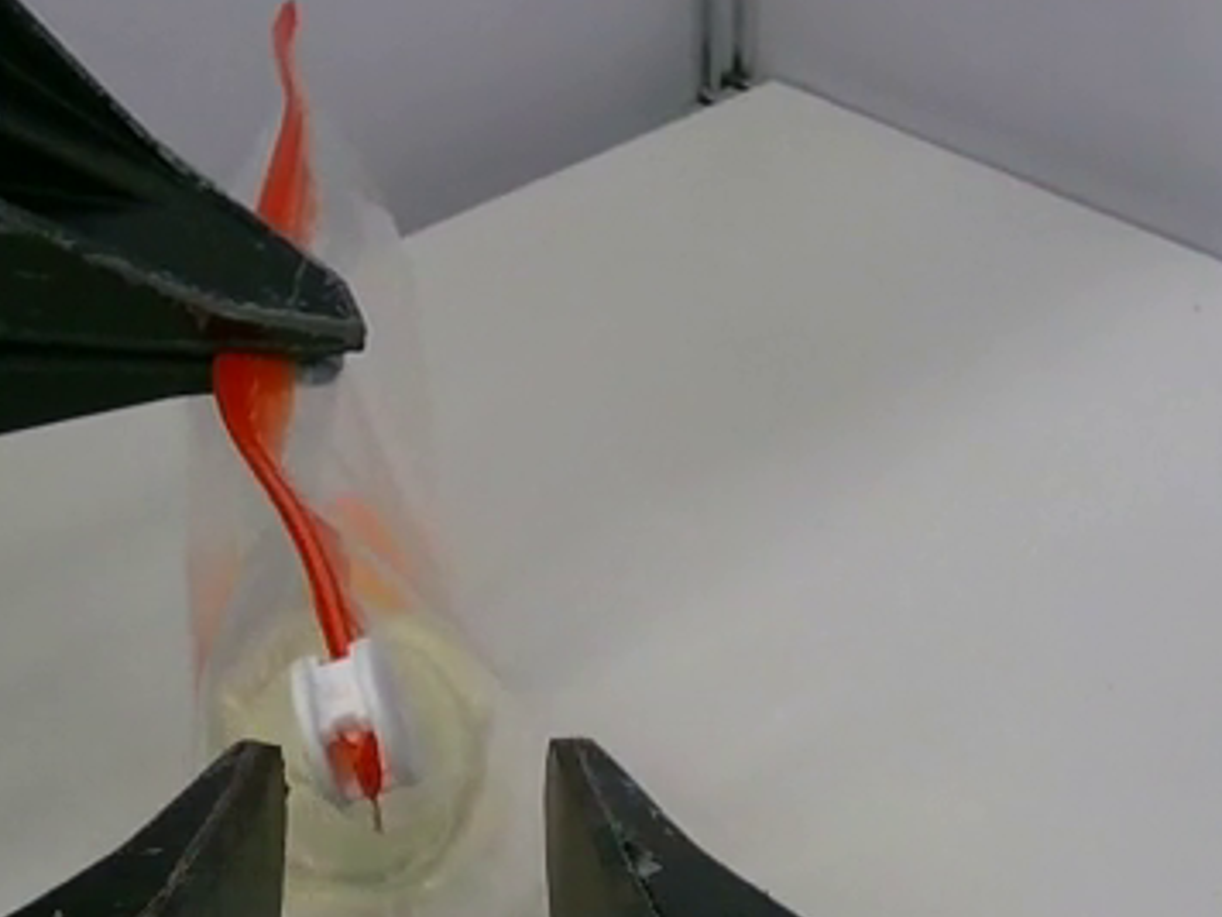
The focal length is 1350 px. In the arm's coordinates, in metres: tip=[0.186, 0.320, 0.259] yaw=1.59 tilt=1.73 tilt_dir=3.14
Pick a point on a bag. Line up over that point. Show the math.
Bag: at (389, 743)
Spot straight below the gripper: (425, 847)
Error right in the picture ≈ -0.003 m
Error up in the picture ≈ 0.009 m
Picture right, in the arm's axes = (cos(yaw), sin(yaw)) = (cos(1.59), sin(1.59)) = (-0.019, 1.000)
Picture up, in the arm's axes = (-sin(yaw), cos(yaw)) = (-1.000, -0.019)
Move = error right * picture right + error up * picture up = -0.003 * (-0.019, 1.000) + 0.009 * (-1.000, -0.019) = (-0.009, -0.003) m
Goal = tip + move = (0.186, 0.320) + (-0.009, -0.003) = (0.177, 0.317) m
Distance to move = sqrt((-0.009)^2 + (-0.003)^2) = 0.009 m
Lined up before moving (within 0.02 m)? 0.009 < 0.02, so yes
